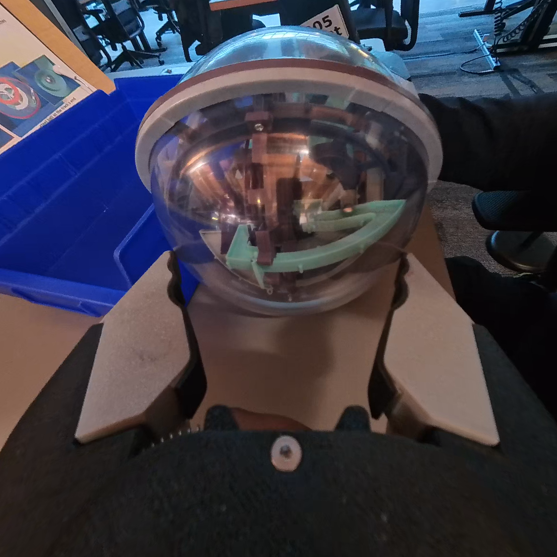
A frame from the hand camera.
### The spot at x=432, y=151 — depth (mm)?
98

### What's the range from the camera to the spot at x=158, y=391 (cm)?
7

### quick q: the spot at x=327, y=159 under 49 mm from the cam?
No.

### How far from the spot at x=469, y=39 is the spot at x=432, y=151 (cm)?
367

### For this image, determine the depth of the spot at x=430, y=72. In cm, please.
211

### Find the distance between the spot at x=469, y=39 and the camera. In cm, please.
237

